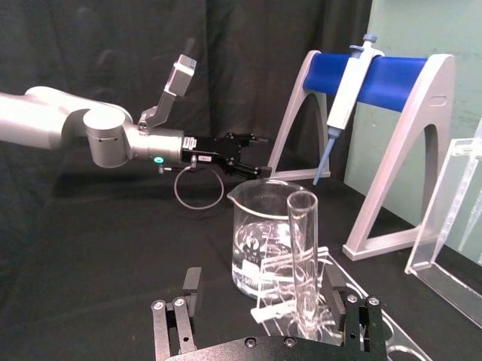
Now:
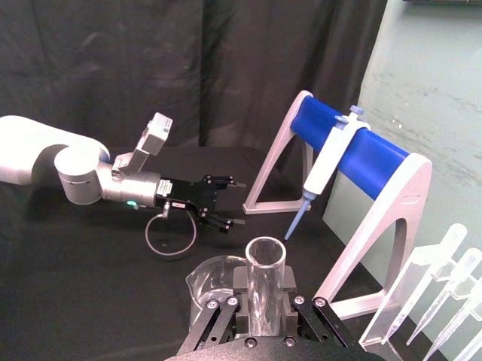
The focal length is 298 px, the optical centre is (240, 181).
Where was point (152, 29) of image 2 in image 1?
[160, 24]
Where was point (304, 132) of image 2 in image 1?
[318, 84]
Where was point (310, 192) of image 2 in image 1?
[334, 128]
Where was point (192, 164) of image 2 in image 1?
hidden
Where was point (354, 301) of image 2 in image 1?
[390, 236]
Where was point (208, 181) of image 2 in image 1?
[231, 137]
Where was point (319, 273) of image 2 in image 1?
[351, 221]
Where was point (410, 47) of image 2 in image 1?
[403, 17]
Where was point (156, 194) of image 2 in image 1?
[182, 148]
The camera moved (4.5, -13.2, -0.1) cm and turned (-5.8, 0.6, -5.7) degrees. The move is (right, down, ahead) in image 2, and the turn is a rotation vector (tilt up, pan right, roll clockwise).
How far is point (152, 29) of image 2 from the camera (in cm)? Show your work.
In image 1: (160, 24)
Lens distortion: small
Corrected for the turn = (160, 24) rotated by (5.8, -0.6, 5.7) degrees = (170, -25)
Disparity in y = -25 - 29 = -54 px
Pixels from centre = -25 - 181 = -206 px
Depth = (focal length * move down - pixels from centre * move ahead) / disparity = (298 * (-13.2) - (-206) * (-0.1)) / (-54) = (-3933.6 - 20.6) / (-54) = -3954.2 / (-54) = 73.2 cm
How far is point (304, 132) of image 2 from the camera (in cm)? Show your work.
In image 1: (318, 84)
Lens distortion: small
Corrected for the turn = (318, 84) rotated by (5.8, -0.6, 5.7) degrees = (329, 58)
Disparity in y = 58 - 132 = -74 px
Pixels from centre = 58 - 181 = -123 px
Depth = (focal length * move down - pixels from centre * move ahead) / disparity = (298 * (-13.2) - (-123) * (-0.1)) / (-74) = (-3933.6 - 12.3) / (-74) = -3945.9 / (-74) = 53.3 cm
